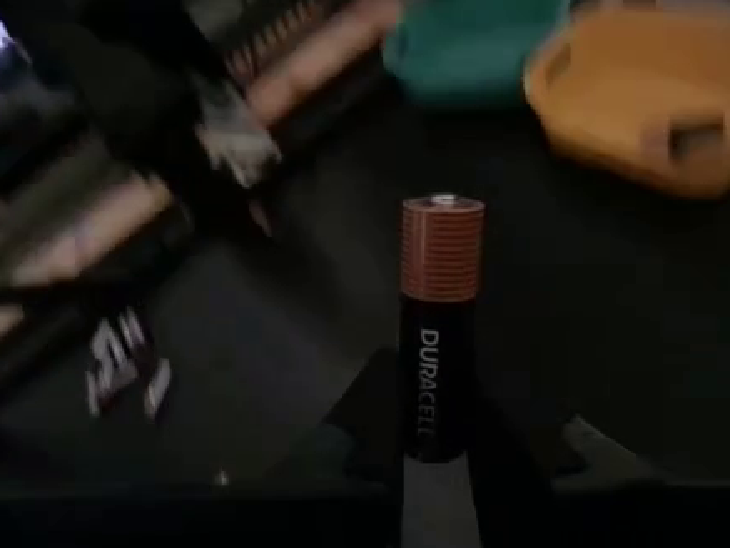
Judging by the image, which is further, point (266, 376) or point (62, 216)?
point (62, 216)

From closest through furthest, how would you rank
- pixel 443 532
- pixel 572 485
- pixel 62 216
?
1. pixel 572 485
2. pixel 443 532
3. pixel 62 216

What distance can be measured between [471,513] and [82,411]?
0.365m

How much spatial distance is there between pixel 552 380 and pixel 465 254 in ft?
0.873

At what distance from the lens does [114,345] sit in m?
0.513

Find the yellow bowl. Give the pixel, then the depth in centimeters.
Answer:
(670, 76), 39.9 centimeters

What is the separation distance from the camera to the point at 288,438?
0.387m

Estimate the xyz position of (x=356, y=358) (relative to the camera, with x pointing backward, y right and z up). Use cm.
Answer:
(-39.9, -0.6, -6.2)

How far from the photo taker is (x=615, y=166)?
1.228 feet

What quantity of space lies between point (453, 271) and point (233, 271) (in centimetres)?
43.7

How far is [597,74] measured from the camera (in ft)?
1.360

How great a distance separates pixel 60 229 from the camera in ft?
2.341

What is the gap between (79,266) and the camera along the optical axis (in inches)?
24.51

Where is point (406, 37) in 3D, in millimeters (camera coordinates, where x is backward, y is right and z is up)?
(-514, 40, 226)

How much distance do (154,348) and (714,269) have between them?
1.463 ft

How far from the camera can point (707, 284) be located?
0.322 m

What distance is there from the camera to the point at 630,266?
348mm

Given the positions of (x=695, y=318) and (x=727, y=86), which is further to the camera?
(x=727, y=86)
